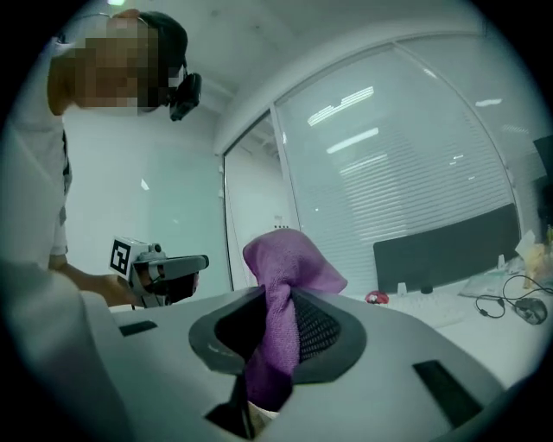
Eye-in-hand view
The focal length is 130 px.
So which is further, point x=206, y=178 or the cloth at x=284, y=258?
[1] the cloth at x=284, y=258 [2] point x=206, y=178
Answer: [2]
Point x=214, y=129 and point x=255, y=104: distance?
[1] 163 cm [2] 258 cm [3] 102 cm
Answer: [3]
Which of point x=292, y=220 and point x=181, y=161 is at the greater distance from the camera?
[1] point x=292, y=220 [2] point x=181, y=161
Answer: [2]
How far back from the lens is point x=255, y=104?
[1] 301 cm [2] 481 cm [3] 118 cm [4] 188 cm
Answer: [3]
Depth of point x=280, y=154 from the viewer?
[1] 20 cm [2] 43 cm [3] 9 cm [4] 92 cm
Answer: [4]
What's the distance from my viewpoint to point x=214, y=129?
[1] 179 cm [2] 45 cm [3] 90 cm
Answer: [1]
